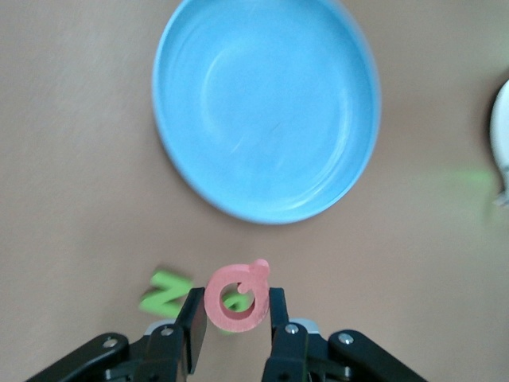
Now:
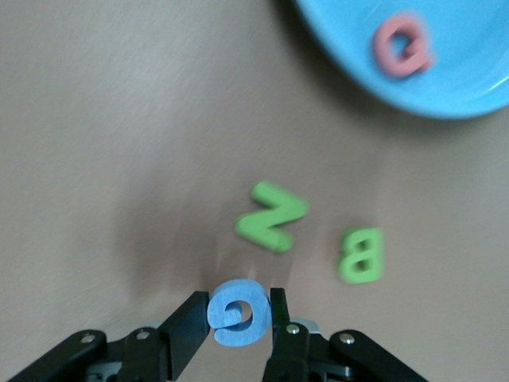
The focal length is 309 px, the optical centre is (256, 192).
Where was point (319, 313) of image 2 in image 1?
[206, 356]
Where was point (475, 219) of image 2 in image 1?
[320, 277]
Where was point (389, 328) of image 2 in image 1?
[260, 360]
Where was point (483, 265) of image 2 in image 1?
[328, 308]
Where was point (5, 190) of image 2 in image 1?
out of view
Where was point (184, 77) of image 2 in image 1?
[99, 204]
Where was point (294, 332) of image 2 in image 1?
on the gripper
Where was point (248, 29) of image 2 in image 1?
[146, 167]
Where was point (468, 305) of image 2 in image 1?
hidden
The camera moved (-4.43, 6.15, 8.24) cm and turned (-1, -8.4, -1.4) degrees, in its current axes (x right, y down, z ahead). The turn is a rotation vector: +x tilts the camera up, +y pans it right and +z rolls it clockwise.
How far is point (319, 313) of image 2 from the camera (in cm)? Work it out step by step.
Match in image 1: (206, 356)
Lens distortion: small
Without the rotation = (206, 356) rotated by (1, 8.4, 1.4) degrees = (248, 346)
Parallax in x = 248 - 319 = -71 px
Pixels from centre = 248 - 256 = -8 px
Depth = (focal length * move right - pixels from centre * move ahead) / parallax = (309 * (-4.43) - (-8) * 8.24) / (-71) = (-1368.87 - (-65.92)) / (-71) = -1302.95 / (-71) = 18.4 cm
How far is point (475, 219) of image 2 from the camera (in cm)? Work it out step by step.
Match in image 1: (320, 277)
Lens distortion: small
Without the rotation = (320, 277) rotated by (1, 8.4, 1.4) degrees = (366, 277)
Parallax in x = 366 - 475 = -109 px
Pixels from centre = 366 - 256 = 110 px
Depth = (focal length * move right - pixels from centre * move ahead) / parallax = (309 * (-4.43) - 110 * 8.24) / (-109) = (-1368.87 - 906.4) / (-109) = -2275.27 / (-109) = 20.9 cm
